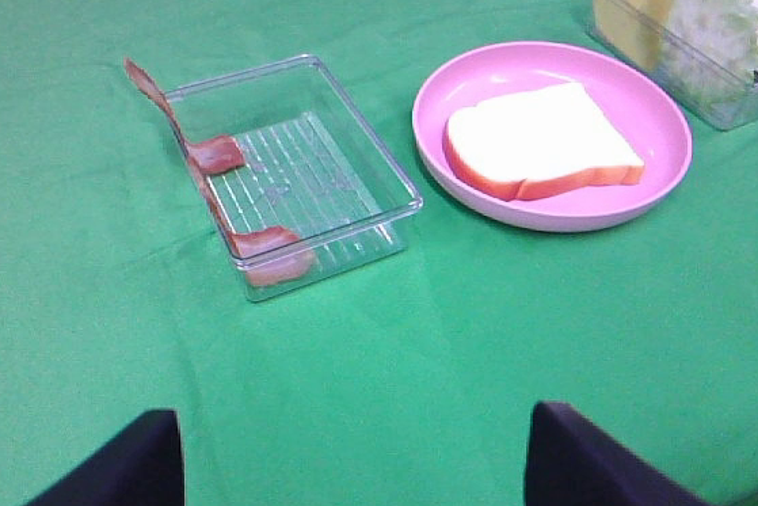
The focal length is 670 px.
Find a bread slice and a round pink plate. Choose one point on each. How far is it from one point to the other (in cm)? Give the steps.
Bread slice: pixel (541, 143), depth ~ 51.0 cm
Round pink plate: pixel (639, 109), depth ~ 55.2 cm
Offset across the image ~ 9.8 cm
Depth offset = 55.2 - 51.0 = 4.2 cm
Straight-line distance = sqrt(offset across the image**2 + depth offset**2) = sqrt(9.8**2 + 4.2**2) = 10.7 cm
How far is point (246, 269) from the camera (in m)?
0.411
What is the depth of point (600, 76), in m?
0.572
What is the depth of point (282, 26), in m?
0.662
